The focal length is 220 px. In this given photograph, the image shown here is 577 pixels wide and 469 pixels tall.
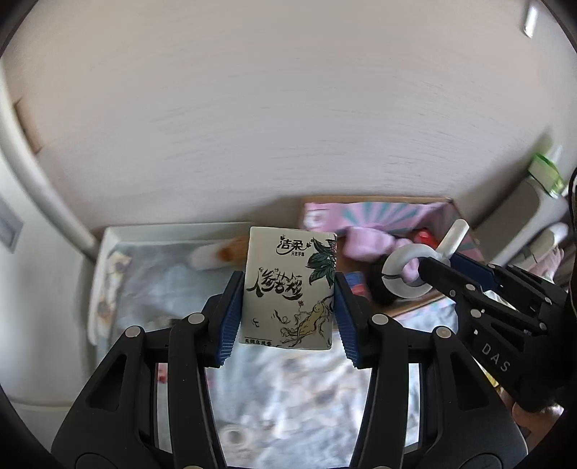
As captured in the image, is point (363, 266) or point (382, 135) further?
point (363, 266)

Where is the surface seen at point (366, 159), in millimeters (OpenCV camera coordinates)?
(86, -72, 224)

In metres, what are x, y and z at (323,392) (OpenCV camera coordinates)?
(0.045, 0.209, 0.218)

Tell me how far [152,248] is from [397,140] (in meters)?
0.356

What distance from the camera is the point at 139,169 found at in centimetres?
19.0

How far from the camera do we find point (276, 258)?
0.377 feet

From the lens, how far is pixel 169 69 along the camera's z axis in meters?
0.120

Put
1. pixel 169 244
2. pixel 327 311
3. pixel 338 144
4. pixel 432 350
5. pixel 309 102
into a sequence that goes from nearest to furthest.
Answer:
pixel 432 350
pixel 327 311
pixel 309 102
pixel 338 144
pixel 169 244

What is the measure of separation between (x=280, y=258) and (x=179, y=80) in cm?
15.3

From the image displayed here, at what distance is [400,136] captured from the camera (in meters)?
0.201

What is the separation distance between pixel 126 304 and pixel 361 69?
394 mm

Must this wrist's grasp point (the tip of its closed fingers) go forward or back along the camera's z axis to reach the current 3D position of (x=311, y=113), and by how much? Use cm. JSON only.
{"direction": "forward", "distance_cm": 4.5}

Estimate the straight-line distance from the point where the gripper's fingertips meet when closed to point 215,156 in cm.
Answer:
14.0

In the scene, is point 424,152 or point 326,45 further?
point 424,152

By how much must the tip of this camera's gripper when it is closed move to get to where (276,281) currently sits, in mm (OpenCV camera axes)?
(-5, -7, -20)

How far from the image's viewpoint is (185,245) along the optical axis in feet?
0.963

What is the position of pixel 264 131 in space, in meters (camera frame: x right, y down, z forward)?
(-0.021, -0.084, 0.185)

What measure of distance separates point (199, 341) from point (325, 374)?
0.235 metres

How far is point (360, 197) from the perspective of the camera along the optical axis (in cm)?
27.1

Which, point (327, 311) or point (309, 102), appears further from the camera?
point (309, 102)

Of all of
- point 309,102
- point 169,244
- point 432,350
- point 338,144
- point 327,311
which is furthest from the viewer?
point 169,244

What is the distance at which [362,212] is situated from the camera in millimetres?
286

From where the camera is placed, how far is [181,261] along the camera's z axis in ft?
0.969

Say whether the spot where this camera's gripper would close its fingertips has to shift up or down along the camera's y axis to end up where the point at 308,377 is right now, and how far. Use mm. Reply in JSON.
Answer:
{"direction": "down", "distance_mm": 154}

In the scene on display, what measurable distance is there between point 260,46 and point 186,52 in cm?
5.5

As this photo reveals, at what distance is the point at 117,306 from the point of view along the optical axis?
0.786 feet

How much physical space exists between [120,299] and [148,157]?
21.7cm
